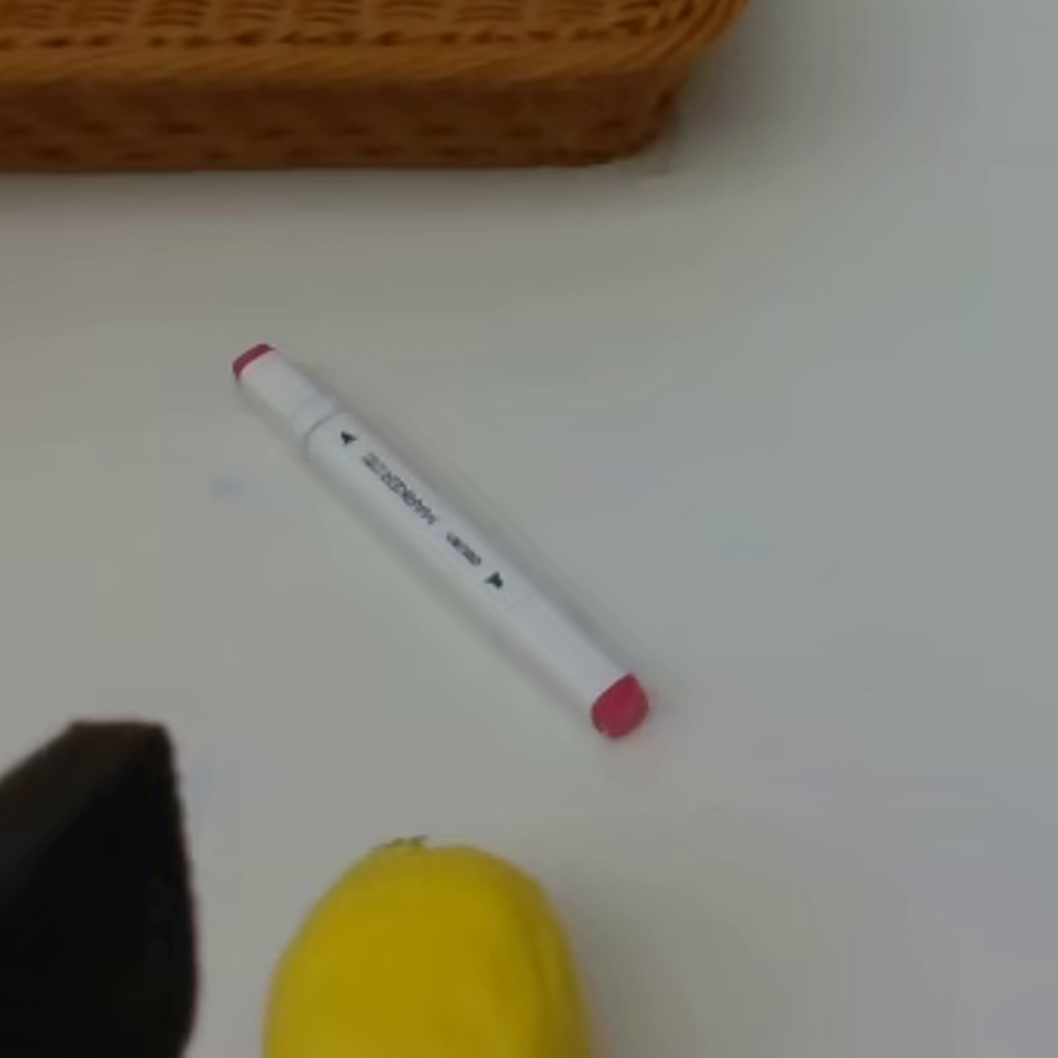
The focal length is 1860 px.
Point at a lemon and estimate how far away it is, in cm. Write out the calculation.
Pixel: (420, 969)
Opposite edges: (286, 949), (569, 949)
Span in pixels = 569 − 286 = 283 px
Actual span ≈ 5.1 cm
Distance = focal length × actual span ÷ span in pixels = 1860 × 5.1 ÷ 283 = 33.5 cm
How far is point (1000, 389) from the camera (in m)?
0.478
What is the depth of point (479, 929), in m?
0.340
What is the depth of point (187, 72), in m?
0.476
